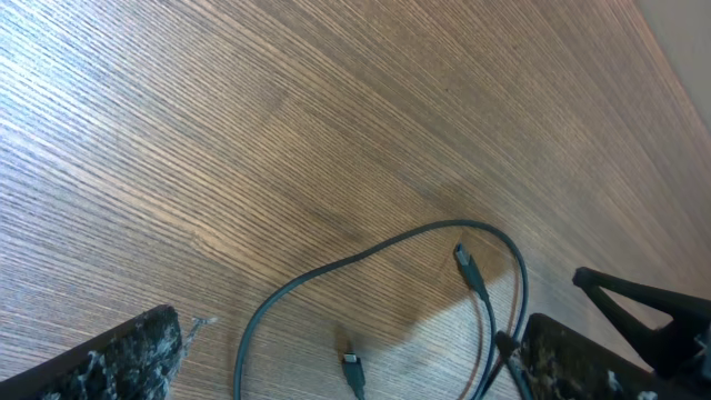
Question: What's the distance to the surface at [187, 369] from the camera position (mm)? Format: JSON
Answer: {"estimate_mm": 198}

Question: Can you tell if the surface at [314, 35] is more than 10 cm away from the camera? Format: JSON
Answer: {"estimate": true}

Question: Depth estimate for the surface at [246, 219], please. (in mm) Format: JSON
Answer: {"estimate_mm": 205}

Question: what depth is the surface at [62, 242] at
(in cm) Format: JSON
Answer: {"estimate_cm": 16.9}

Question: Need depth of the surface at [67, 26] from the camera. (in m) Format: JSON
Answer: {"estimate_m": 0.162}

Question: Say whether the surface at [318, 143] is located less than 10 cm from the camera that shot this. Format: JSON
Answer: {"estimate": false}

